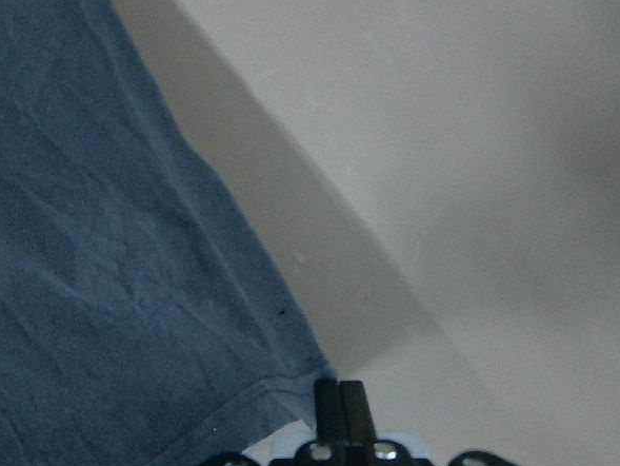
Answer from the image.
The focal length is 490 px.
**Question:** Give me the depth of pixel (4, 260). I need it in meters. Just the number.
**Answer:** 0.190

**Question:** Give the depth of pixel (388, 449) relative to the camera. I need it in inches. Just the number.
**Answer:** 4.2

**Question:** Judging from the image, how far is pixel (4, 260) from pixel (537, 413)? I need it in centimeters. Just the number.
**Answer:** 21.3

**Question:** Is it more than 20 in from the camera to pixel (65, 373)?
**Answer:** no

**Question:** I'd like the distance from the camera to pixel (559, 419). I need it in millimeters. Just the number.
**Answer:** 182

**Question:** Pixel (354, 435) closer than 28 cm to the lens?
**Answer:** yes

